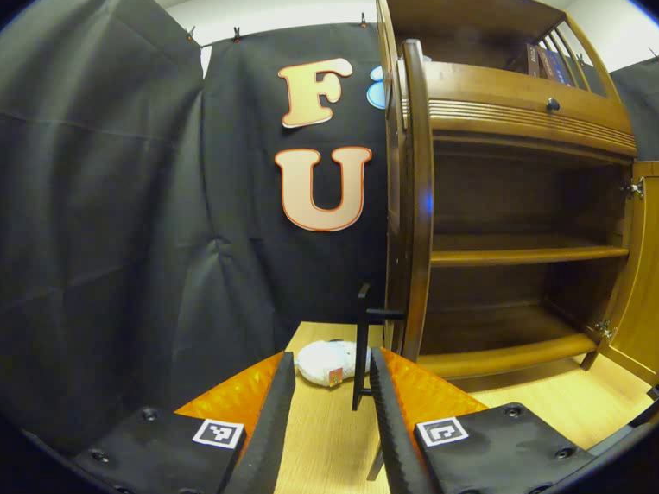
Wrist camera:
So which is further, the surface at 190,87 or the surface at 263,326?
surface at 263,326

So which is further, the surface at 397,427 or the surface at 157,161?
surface at 157,161

So which is further, the surface at 368,136 or the surface at 298,256?
surface at 298,256

Next, the distance between the surface at 263,326 and the surface at 298,256. Use m. Number only.
0.364

i need the depth for the surface at 564,205
Use m. Number only.
0.601

I'd like to know the distance between the surface at 397,427 and the surface at 368,136. Use m. Number only.
0.895

